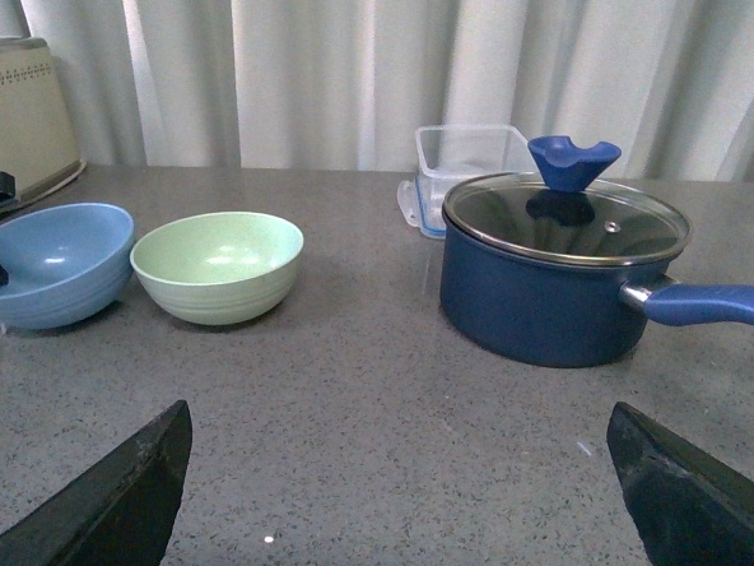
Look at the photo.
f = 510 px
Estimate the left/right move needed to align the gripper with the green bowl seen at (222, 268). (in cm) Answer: left 12.4
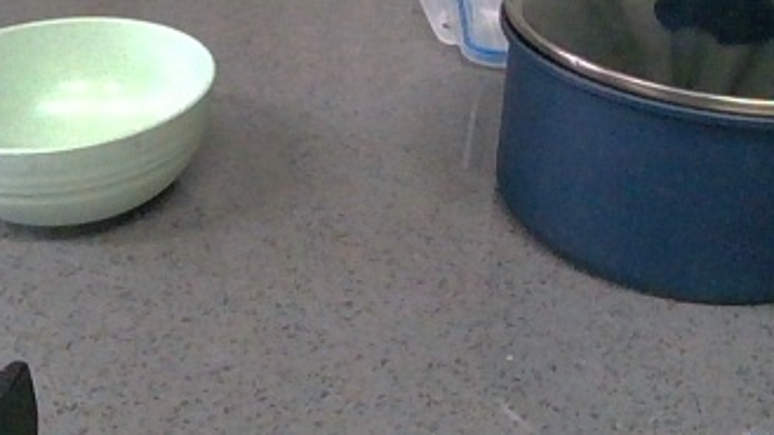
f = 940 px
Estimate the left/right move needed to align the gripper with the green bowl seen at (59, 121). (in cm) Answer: left 13.8
